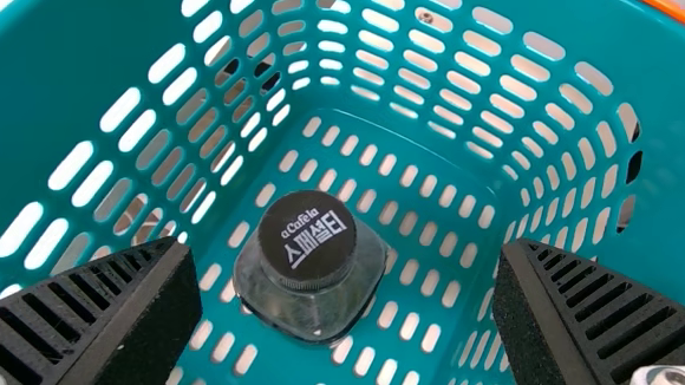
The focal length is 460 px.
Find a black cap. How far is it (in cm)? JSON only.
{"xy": [305, 232], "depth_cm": 18.1}
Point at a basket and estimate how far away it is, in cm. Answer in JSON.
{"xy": [484, 98], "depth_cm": 31.9}
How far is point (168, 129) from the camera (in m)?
0.252
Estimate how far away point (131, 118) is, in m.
0.223
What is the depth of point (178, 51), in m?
0.237
